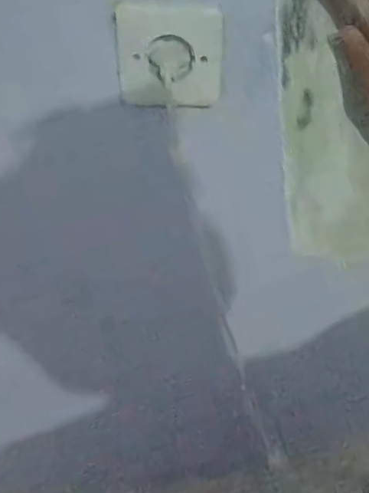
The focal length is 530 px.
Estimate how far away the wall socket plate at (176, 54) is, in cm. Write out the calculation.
Opposite edges: (116, 54), (223, 54)
Real span ~ 8.4 cm
Span in pixels = 223 - 116 = 107 px
Depth = focal length * real span / span in pixels = 530 * 8.4 / 107 = 41.6 cm
